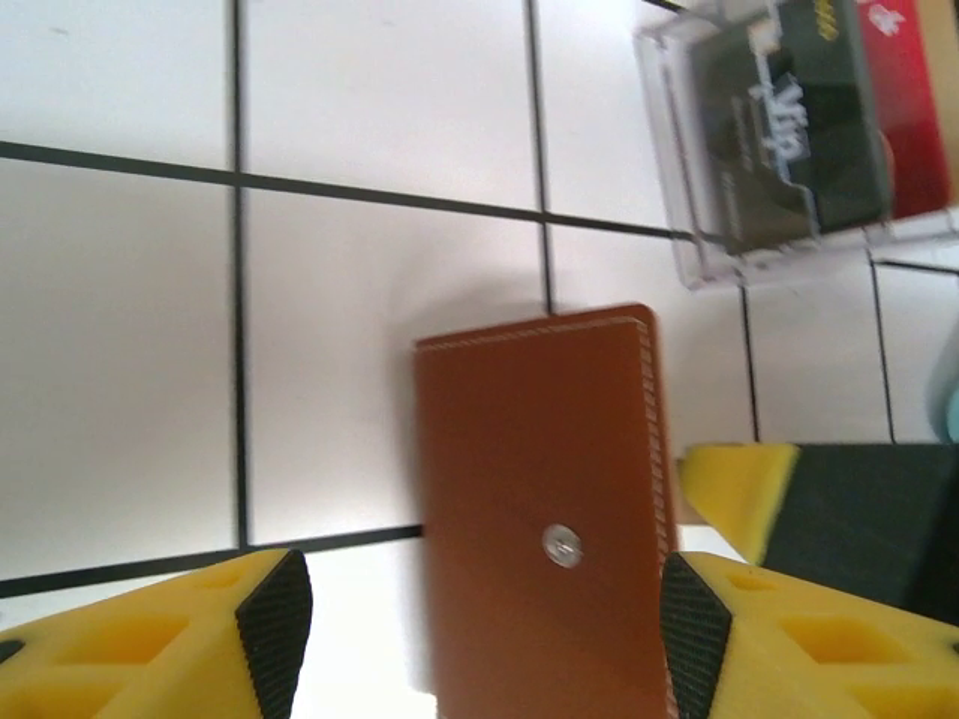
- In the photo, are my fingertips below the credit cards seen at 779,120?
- yes
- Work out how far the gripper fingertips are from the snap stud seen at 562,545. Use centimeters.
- approximately 4.5 cm
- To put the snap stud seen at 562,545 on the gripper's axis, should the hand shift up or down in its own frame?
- down
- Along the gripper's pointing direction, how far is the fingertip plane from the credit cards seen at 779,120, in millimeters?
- approximately 167 mm
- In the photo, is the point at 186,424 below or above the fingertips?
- above
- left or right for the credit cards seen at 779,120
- right
